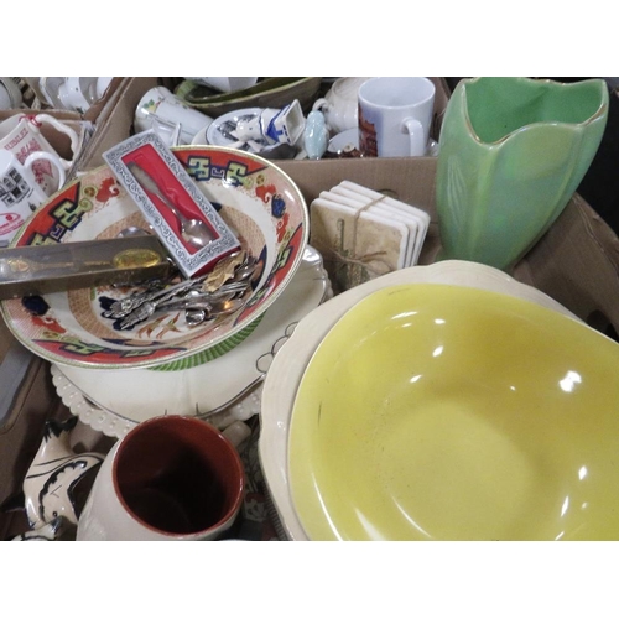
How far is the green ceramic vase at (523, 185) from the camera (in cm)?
43.9
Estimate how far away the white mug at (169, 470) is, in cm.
37.7
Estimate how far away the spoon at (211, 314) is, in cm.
46.8
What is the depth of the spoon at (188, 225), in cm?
51.0
